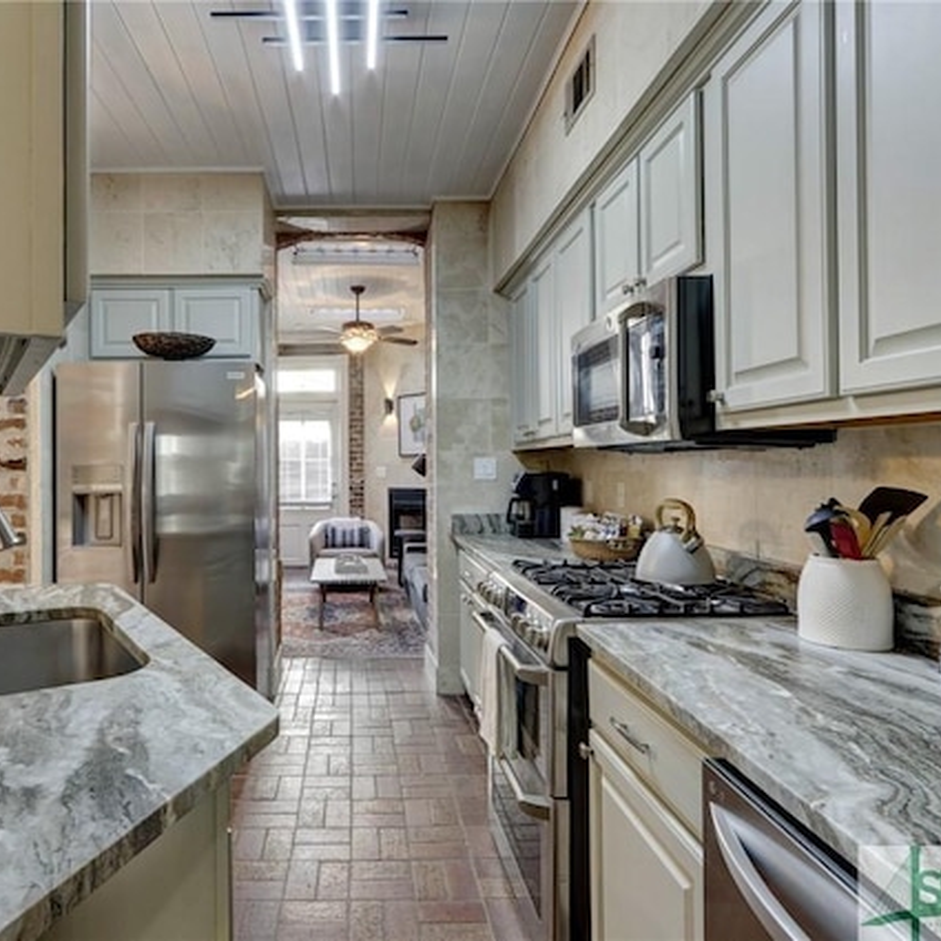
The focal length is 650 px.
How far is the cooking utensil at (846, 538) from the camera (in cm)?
136.5
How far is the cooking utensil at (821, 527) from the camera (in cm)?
138.1
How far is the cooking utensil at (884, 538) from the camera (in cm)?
135.5
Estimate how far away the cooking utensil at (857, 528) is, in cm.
136.2
